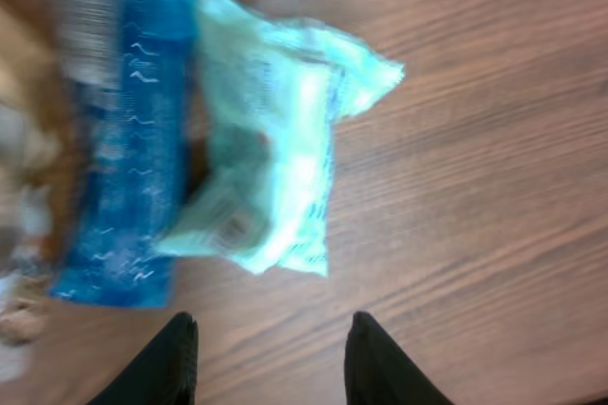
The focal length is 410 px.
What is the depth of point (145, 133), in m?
0.16
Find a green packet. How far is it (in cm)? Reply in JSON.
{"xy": [293, 76], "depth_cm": 14.7}
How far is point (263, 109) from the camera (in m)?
0.15
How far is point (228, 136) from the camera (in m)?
0.17
